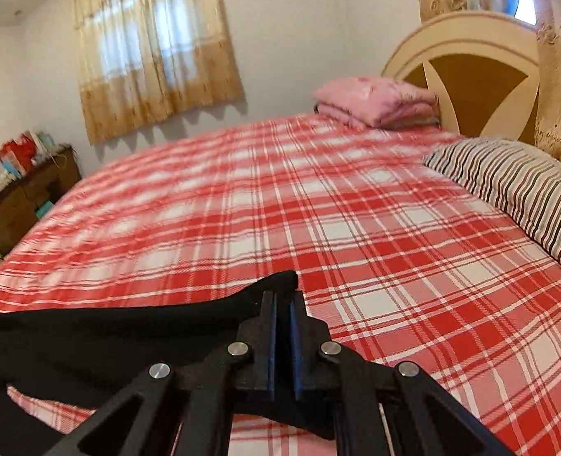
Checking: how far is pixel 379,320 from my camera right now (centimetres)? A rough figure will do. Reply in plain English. The distance from the camera to pixel 379,320 is 26 centimetres.
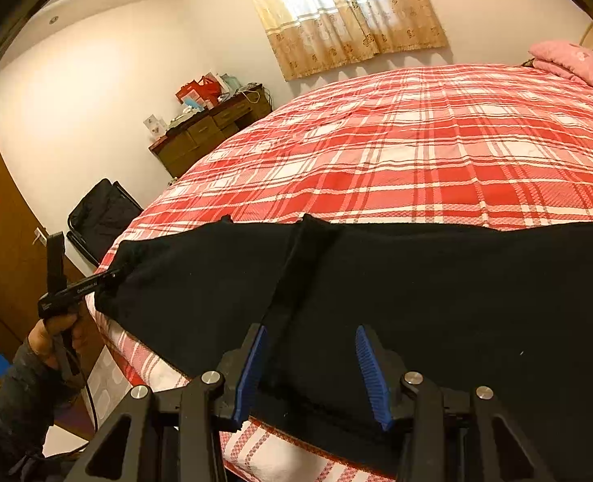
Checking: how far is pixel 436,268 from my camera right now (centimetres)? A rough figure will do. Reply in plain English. The distance from the camera to pixel 436,268 is 12 centimetres.
